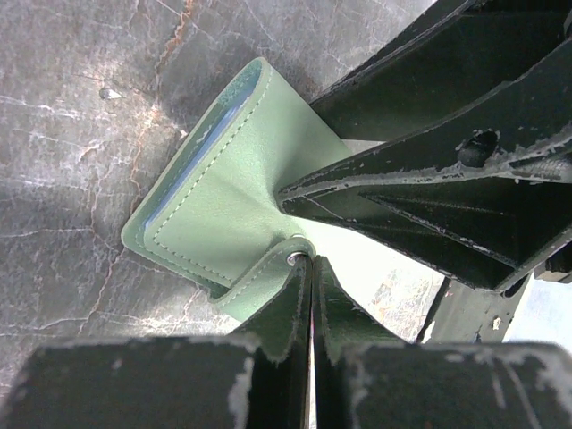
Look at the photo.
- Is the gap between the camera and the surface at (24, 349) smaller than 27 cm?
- yes
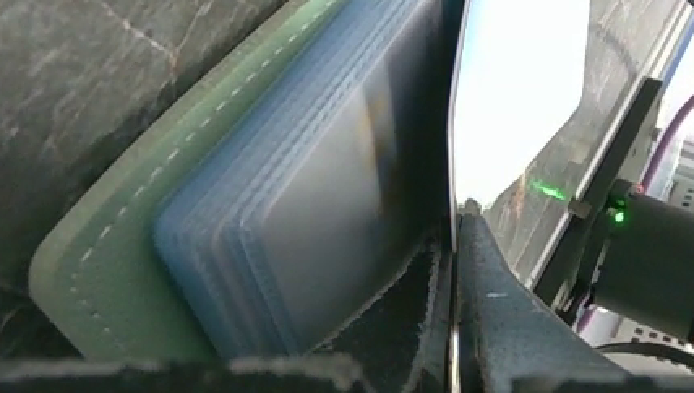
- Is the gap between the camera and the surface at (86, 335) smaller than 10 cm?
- yes
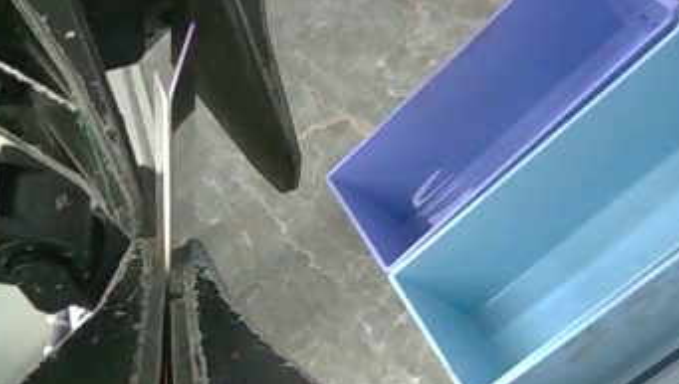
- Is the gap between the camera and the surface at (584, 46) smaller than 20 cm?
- no
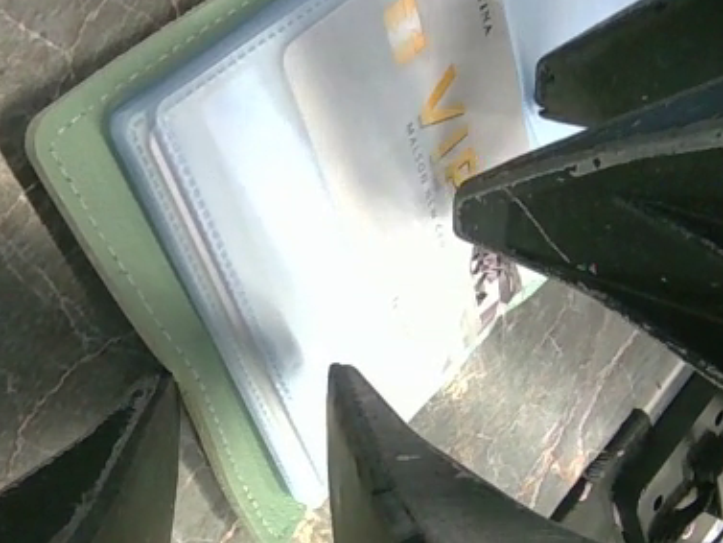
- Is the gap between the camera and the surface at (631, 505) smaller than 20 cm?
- no
